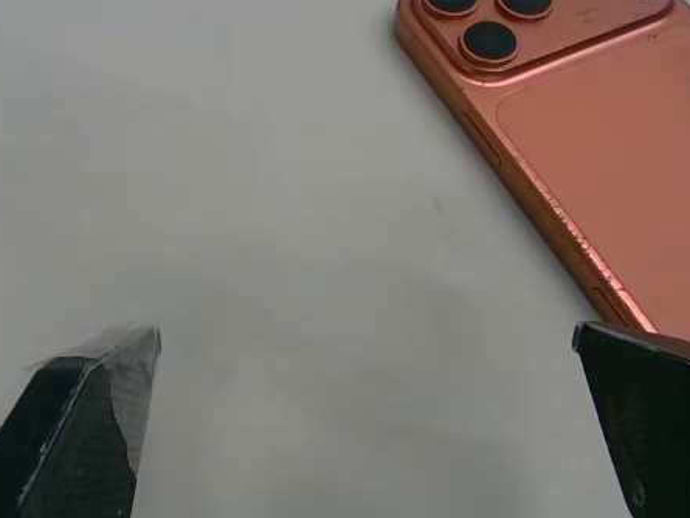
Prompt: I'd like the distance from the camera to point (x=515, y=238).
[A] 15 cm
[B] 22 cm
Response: [A]

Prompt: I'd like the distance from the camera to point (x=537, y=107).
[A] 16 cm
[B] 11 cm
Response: [A]

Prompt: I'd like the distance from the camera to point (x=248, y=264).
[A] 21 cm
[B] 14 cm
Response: [B]

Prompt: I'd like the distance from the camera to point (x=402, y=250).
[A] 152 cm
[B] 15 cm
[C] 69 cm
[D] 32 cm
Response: [B]

